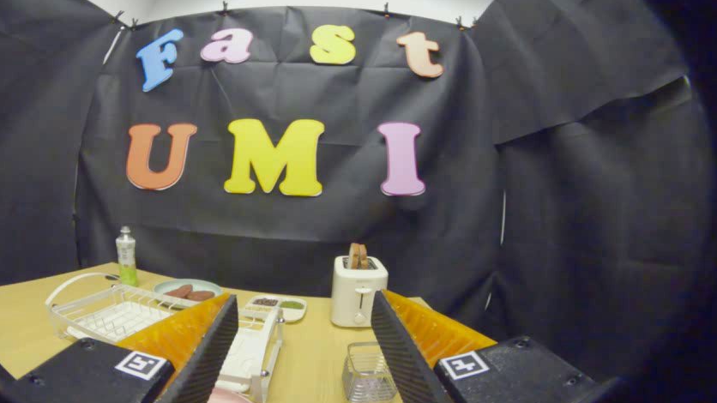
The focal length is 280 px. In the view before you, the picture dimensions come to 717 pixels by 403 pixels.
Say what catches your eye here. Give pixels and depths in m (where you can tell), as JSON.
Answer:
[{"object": "green bottle", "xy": [126, 256], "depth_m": 0.560}, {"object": "small two-part tray", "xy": [281, 305]}, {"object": "white toaster", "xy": [358, 289], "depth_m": 0.578}, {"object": "white dish rack", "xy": [111, 315], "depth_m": 0.363}, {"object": "small wire basket", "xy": [367, 375]}]

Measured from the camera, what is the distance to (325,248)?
34.96 inches

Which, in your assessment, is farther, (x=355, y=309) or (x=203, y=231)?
(x=203, y=231)

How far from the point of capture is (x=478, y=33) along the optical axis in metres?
0.921

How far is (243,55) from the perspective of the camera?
83.2cm

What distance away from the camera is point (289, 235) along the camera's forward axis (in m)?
0.870

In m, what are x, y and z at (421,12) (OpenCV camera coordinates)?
(0.354, -0.992, 0.971)

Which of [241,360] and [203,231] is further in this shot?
[203,231]

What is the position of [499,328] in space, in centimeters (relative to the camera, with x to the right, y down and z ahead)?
(56.5, 55.1, 83.9)

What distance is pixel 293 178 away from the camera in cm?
87.5

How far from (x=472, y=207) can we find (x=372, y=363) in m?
0.723

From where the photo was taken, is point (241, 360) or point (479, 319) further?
point (479, 319)

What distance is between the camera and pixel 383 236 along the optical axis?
922 millimetres

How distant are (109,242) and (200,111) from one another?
2.315 ft

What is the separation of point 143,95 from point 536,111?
1.463m

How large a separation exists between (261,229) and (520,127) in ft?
3.232

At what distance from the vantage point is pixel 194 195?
819mm

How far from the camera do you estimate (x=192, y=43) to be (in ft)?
2.632
